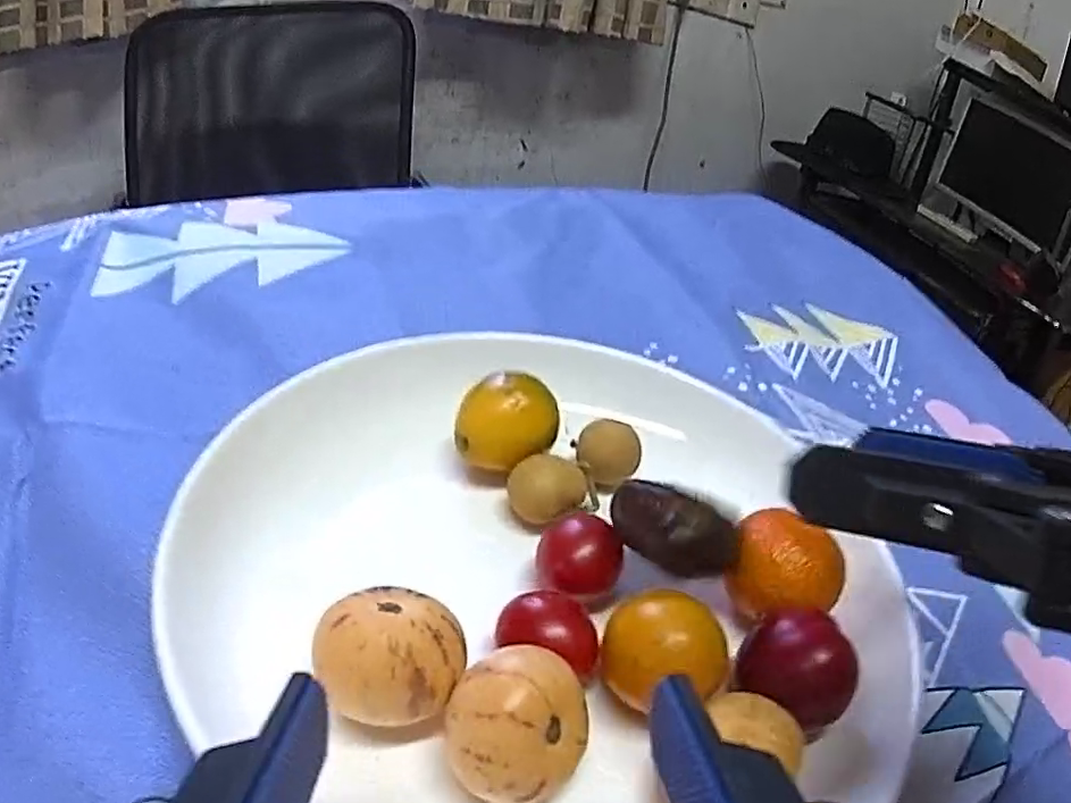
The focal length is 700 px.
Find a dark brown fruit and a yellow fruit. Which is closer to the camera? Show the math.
Dark brown fruit: at (685, 535), depth ~ 21.1 cm
Yellow fruit: at (508, 417), depth ~ 26.0 cm
Comparison: 21.1 < 26.0
Closer: dark brown fruit
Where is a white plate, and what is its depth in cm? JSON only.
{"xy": [337, 484], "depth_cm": 25.9}
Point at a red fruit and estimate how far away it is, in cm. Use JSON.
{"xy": [798, 658], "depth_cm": 18.8}
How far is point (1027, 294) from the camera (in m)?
0.925
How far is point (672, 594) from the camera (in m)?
0.198
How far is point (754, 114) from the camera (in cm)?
131.8
